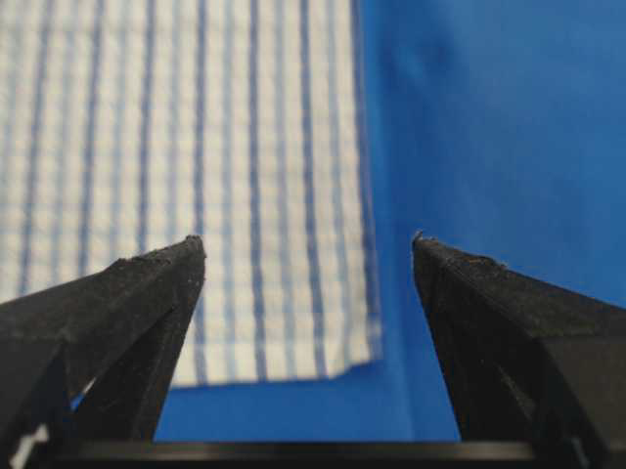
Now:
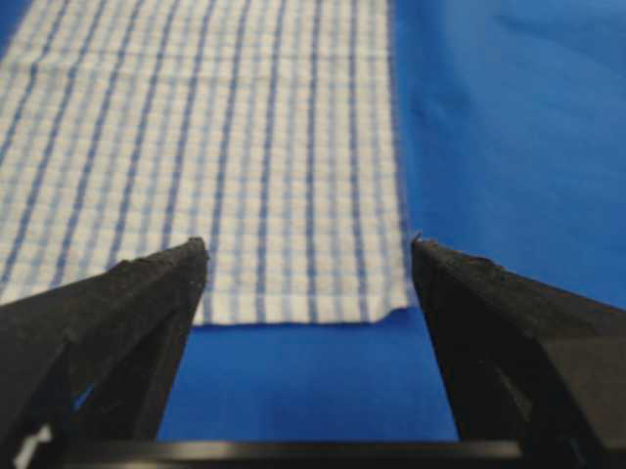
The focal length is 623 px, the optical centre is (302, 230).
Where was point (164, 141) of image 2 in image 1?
[65, 127]
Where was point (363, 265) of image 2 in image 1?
[319, 298]
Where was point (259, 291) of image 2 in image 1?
[198, 342]
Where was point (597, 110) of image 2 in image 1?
[607, 57]
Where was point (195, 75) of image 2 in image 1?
[97, 19]
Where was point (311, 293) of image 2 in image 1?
[259, 340]
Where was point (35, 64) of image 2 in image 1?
out of view
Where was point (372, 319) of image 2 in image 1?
[329, 373]
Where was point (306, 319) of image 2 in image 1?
[254, 376]
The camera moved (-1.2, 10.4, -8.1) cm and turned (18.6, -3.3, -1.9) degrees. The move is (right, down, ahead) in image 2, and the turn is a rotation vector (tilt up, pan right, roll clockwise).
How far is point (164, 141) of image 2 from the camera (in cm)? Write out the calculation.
Match in image 1: (65, 127)
Lens distortion: small
With the camera's turn undone = (65, 127) rotated by (-18.6, 3.3, 1.9) degrees = (106, 324)
Parallax in y = 324 - 141 = 183 px
Pixels from centre = 324 - 230 = 94 px
Depth = (focal length · move down - pixels from centre · move ahead) / parallax = (623 · 10.4 - 94 · (-8.1)) / 183 = (6479.2 - (-761.4)) / 183 = 7240.6 / 183 = 39.6 cm
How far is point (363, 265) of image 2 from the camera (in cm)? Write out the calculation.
Match in image 1: (319, 298)
Lens distortion: small
With the camera's turn undone = (319, 298) rotated by (-18.6, 3.3, 1.9) degrees = (353, 520)
Parallax in y = 520 - 265 = 255 px
Pixels from centre = 520 - 230 = 290 px
Depth = (focal length · move down - pixels from centre · move ahead) / parallax = (623 · 10.4 - 290 · (-8.1)) / 255 = (6479.2 - (-2349)) / 255 = 8828.2 / 255 = 34.6 cm
